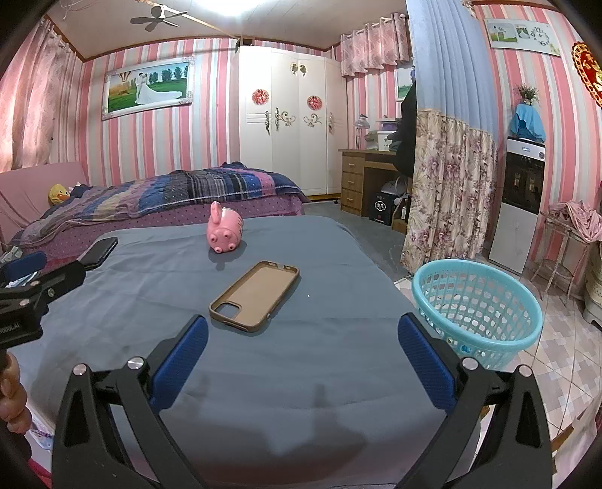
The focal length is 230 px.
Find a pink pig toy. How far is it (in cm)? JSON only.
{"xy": [224, 231], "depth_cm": 42.6}
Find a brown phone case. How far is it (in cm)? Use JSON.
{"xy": [255, 295], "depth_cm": 31.4}
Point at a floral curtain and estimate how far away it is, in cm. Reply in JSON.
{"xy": [447, 188], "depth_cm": 107.0}
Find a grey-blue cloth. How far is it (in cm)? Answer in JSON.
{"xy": [301, 339], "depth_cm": 24.3}
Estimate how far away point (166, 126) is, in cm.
241.6
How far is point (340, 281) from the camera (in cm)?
35.2
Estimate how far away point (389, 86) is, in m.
2.206
